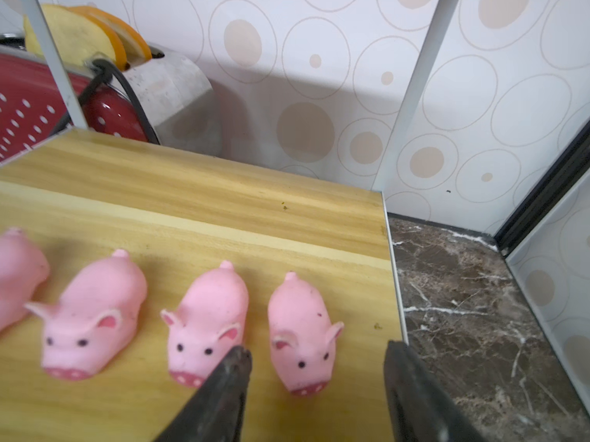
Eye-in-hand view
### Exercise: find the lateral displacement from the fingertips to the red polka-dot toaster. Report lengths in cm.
left: 29

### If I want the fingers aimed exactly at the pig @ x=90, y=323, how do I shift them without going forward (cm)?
left: 9 and up: 0

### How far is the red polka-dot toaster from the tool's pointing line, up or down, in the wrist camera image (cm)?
up: 6

